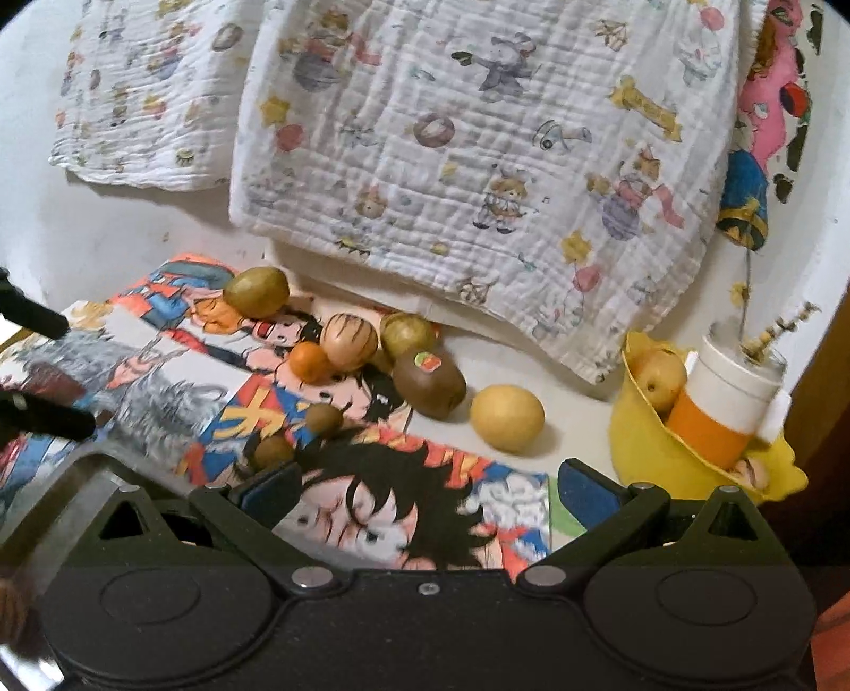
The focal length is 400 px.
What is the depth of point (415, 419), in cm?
34.0
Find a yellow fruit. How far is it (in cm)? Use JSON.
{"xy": [660, 379], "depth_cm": 30.8}
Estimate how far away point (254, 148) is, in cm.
29.8
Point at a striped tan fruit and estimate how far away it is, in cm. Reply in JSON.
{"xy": [349, 334], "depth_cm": 34.4}
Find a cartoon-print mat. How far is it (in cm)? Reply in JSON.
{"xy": [404, 479], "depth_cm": 28.0}
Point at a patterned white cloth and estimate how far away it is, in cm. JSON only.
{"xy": [478, 160], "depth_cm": 31.6}
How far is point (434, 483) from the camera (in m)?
0.283
